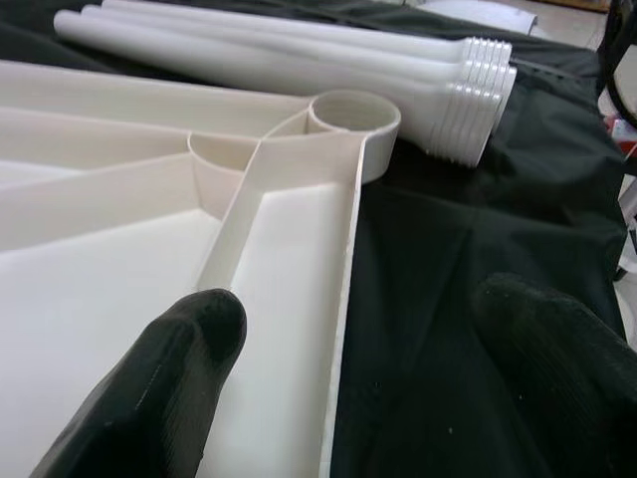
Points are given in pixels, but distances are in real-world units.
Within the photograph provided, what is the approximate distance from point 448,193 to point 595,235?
3.09 inches

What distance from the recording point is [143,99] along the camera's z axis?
25.0cm

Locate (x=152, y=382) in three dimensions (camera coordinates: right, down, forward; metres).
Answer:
(-0.026, 0.022, 0.062)

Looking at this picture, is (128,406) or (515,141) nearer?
(128,406)

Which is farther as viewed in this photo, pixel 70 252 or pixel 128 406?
pixel 70 252

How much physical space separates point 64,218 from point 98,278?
1.43 inches

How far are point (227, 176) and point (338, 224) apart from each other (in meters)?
0.06

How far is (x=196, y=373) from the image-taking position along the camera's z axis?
0.07m

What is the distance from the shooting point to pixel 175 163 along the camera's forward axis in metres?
0.20

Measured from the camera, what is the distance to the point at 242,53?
297 mm

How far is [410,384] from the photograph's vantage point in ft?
0.47

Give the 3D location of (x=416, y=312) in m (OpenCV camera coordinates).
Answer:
(0.039, 0.030, 0.169)

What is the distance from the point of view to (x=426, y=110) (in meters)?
0.25

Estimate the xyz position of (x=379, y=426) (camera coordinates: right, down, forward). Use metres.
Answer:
(0.018, 0.062, 0.133)

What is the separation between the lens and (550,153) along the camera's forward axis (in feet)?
0.90

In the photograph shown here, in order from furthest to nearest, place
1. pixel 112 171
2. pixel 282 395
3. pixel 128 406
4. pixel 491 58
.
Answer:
pixel 491 58 > pixel 112 171 > pixel 282 395 > pixel 128 406

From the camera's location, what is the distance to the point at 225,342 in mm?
89

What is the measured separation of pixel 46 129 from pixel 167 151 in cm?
6.9

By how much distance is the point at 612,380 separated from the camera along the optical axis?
0.198ft

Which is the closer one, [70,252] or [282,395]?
[282,395]

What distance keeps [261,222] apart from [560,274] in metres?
0.15

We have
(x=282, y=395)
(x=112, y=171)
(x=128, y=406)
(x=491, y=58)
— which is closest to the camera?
(x=128, y=406)

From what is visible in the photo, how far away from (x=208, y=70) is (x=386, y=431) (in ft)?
0.94
